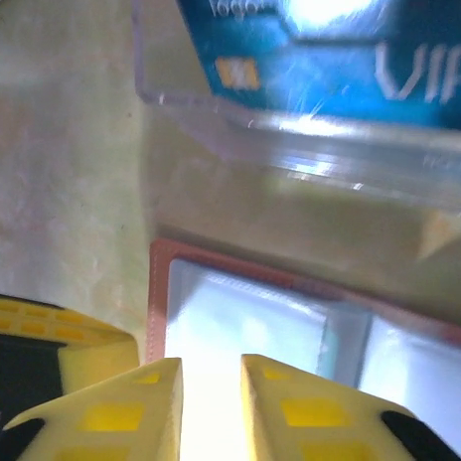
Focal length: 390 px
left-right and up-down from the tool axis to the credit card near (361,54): 2.8 centimeters to the right, 7.1 centimeters up
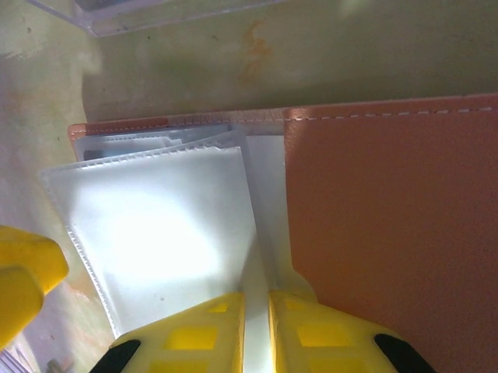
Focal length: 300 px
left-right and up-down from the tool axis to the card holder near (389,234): 3.1 centimeters to the right, 3.2 centimeters up
